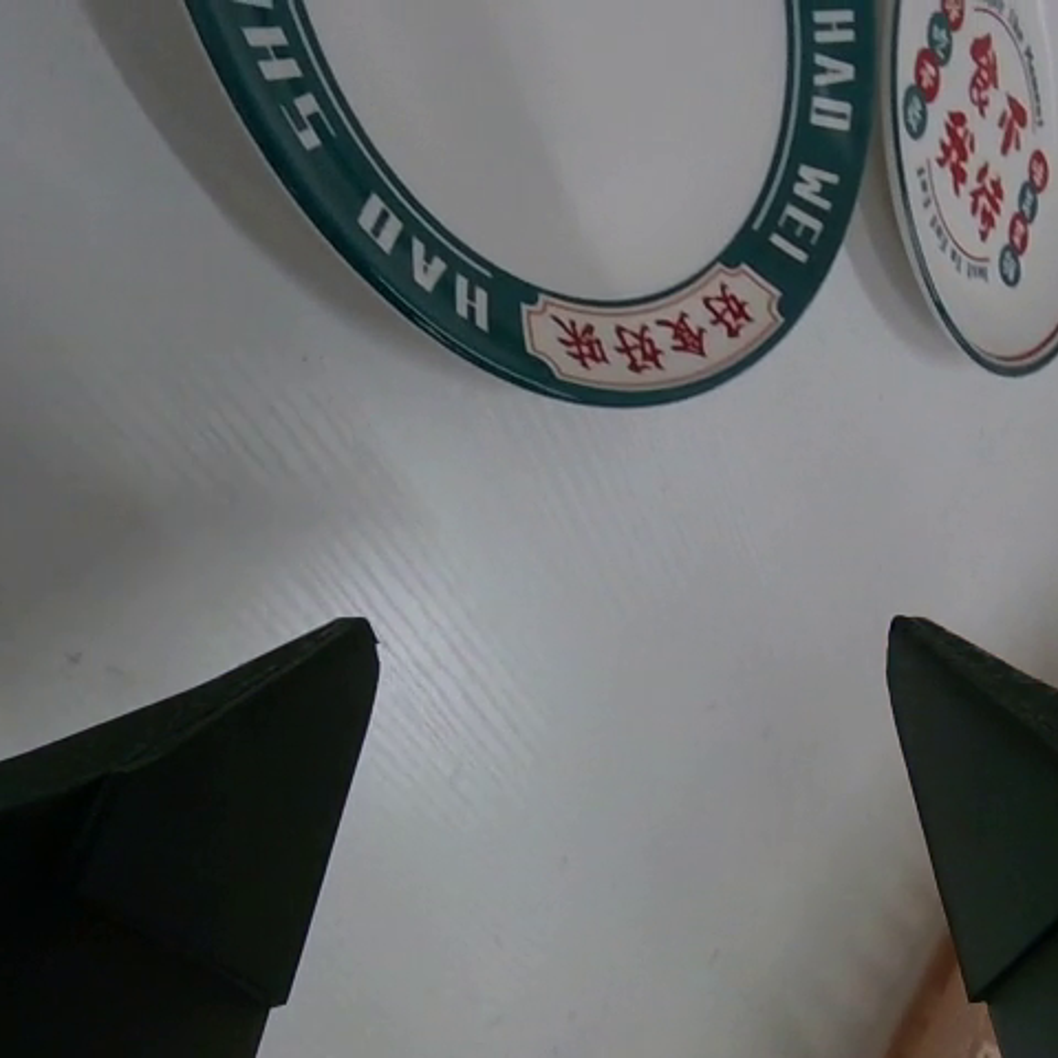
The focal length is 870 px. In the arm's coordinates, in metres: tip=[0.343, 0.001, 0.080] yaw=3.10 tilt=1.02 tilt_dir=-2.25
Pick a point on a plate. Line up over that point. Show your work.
Plate: at (360, 98)
Where the gripper would land: (420, 583)
Gap right in the picture ≈ -0.011 m
Gap up in the picture ≈ 0.103 m
Picture right, in the arm's axes = (cos(yaw), sin(yaw)) = (cos(3.10), sin(3.10)) = (-0.999, 0.042)
Picture up, in the arm's axes = (-sin(yaw), cos(yaw)) = (-0.042, -0.999)
Move = gap right × picture right + gap up × picture up = -0.011 × (-0.999, 0.042) + 0.103 × (-0.042, -0.999) = (0.007, -0.103) m
New position = tip + move = (0.343, 0.001) + (0.007, -0.103) = (0.350, -0.102) m
Distance to move = √(0.007² + (-0.103)²) = 0.103 m
Lined up before moving (within 0.02 m)? 0.103 ≥ 0.02, so no
